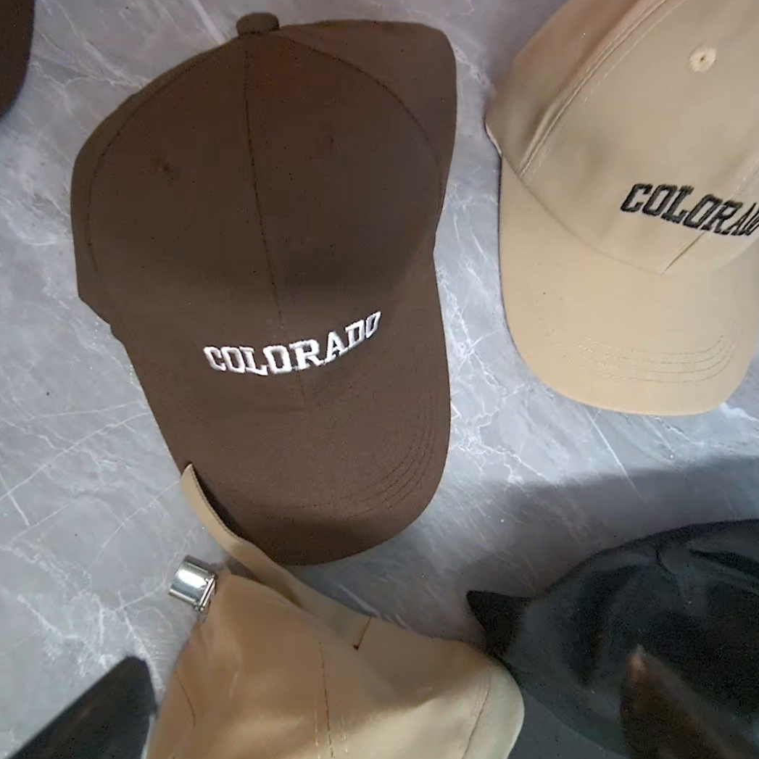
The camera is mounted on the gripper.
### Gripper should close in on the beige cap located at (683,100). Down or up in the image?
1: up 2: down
1

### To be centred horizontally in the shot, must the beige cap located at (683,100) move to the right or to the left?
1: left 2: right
1

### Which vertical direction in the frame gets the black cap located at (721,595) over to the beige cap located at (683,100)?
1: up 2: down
1

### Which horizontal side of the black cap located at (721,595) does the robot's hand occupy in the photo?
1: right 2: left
2

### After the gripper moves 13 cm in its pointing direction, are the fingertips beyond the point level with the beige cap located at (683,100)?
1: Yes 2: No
2

